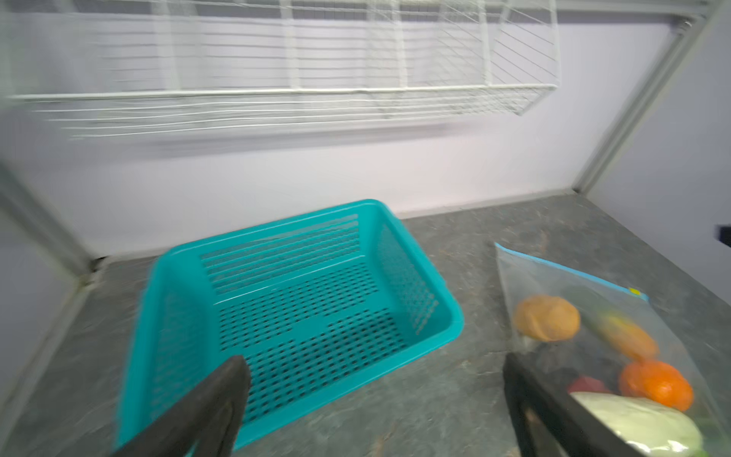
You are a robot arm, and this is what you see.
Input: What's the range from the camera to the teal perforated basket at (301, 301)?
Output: 431 millimeters
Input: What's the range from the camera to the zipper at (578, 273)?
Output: 507 millimeters
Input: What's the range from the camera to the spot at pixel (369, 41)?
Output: 390 millimeters
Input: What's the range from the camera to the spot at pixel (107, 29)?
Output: 311 millimeters
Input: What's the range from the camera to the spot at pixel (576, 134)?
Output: 634 millimeters
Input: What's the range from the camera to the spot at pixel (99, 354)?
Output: 365 millimeters
